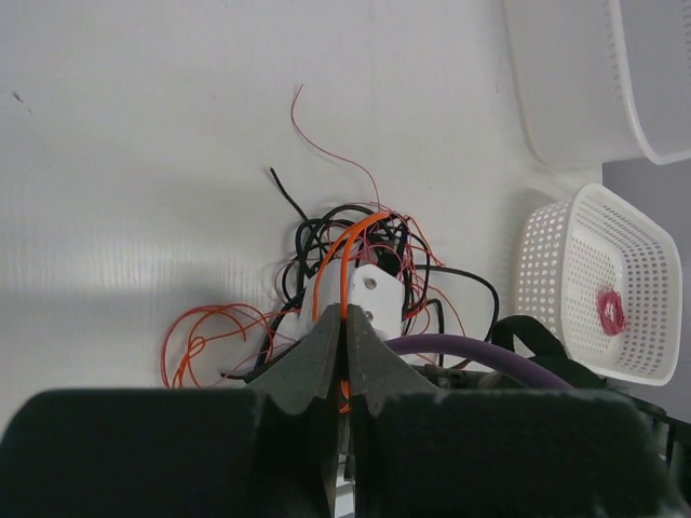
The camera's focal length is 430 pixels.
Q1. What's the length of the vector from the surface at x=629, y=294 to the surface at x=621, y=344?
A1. 90 millimetres

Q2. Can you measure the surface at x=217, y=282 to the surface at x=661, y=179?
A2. 762 millimetres

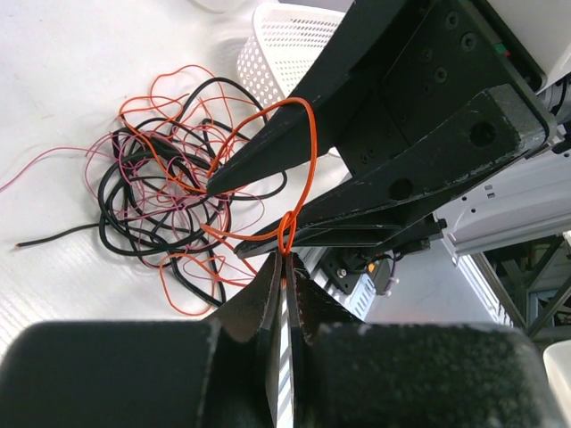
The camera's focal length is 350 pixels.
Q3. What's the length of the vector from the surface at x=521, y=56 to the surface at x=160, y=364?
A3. 141 millimetres

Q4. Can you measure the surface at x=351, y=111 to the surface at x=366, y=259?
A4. 410 millimetres

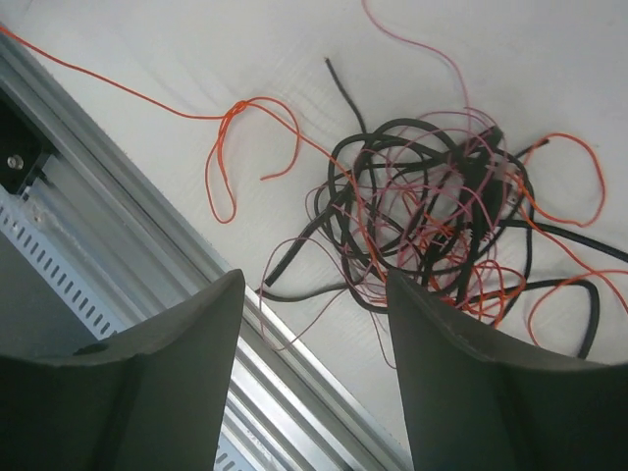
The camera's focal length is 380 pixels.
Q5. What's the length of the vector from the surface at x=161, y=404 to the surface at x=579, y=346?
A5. 300 millimetres

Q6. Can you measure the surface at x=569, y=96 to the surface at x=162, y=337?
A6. 287 millimetres

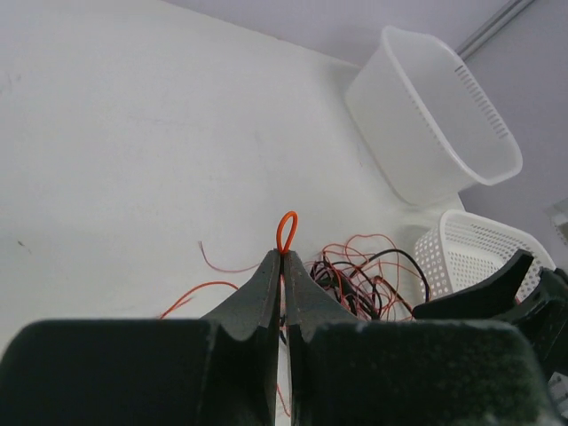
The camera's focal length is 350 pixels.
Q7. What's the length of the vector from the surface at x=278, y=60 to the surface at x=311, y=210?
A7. 321 millimetres

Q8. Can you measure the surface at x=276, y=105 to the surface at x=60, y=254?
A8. 409 millimetres

